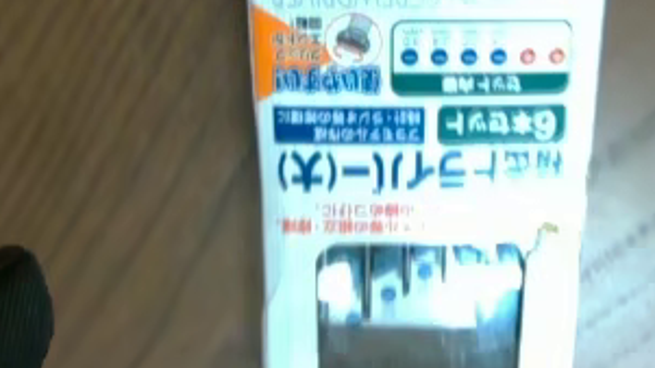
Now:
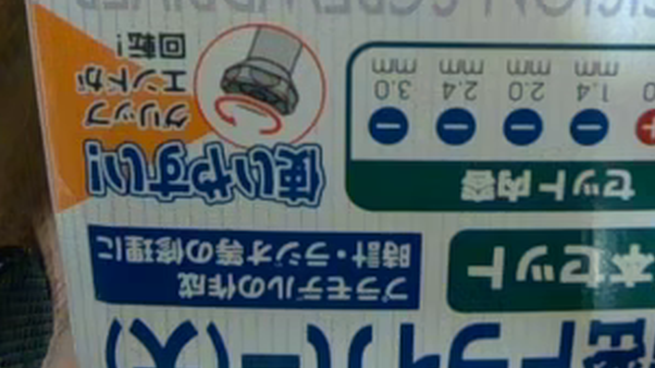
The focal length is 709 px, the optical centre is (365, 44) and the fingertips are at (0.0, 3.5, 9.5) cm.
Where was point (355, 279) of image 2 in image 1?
[395, 129]
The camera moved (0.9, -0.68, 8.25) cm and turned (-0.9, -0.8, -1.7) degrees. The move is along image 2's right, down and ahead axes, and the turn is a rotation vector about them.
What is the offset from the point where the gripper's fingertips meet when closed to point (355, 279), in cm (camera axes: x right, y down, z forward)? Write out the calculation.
In image 1: (395, 129)
Lens distortion: small
Corrected for the turn = (395, 129) rotated by (0.9, 0.8, 1.7) degrees = (402, 119)
Disparity in y = 119 - 279 = -160 px
Pixels from centre = 119 - 44 = 75 px
Depth = (focal length · move down - pixels from centre · move ahead) / disparity = (709 · (-0.68) - 75 · 8.25) / (-160) = (-482.12 - 618.75) / (-160) = -1100.87 / (-160) = 6.9 cm
Right of the camera = (x - centre x) · depth / focal length = (355 - 365) · 6.9 / 709 = -0.1 cm
Down from the camera = (y - centre y) · depth / focal length = (279 - 44) · 6.9 / 709 = 2.3 cm
From the fingertips = (right, down, depth) - fingertips = (-0.1, 2.3, 6.9) - (0.0, 3.5, 9.5) = (-0.1, -1.2, -2.6) cm
Between the fingers? no
